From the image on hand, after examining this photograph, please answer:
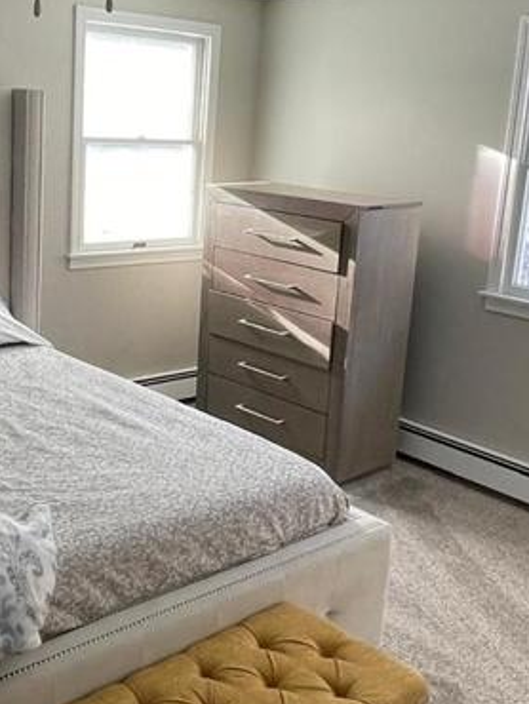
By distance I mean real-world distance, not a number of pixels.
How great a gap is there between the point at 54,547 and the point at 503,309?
8.56ft

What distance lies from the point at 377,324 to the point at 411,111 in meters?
1.05

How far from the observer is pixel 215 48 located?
454cm

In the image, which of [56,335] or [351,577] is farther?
[56,335]

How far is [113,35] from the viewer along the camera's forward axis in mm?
4120

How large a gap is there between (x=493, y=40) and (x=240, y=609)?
2751 millimetres

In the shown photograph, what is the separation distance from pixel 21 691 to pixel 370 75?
3401 mm

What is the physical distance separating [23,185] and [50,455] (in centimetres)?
168

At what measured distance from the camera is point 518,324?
12.8 feet

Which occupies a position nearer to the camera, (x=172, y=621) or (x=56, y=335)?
(x=172, y=621)

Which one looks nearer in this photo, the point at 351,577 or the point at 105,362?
the point at 351,577

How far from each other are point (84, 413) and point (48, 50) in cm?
195

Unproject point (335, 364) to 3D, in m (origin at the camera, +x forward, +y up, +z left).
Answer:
(3.80, -0.05, -0.29)

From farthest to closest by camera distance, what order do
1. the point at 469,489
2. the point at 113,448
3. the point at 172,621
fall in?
the point at 469,489, the point at 113,448, the point at 172,621

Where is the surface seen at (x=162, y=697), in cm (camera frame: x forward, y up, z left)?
(181, -70, 21)

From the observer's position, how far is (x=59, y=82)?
153 inches

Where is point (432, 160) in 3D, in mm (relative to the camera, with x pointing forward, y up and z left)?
(4125, 869, -752)

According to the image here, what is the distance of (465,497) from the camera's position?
3.96m

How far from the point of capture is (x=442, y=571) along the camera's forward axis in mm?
3302

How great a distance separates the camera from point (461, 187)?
13.2ft

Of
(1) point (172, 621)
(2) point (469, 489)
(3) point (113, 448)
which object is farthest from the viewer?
(2) point (469, 489)

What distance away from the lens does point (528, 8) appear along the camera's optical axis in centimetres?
370

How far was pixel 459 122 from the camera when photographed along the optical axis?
13.1 feet
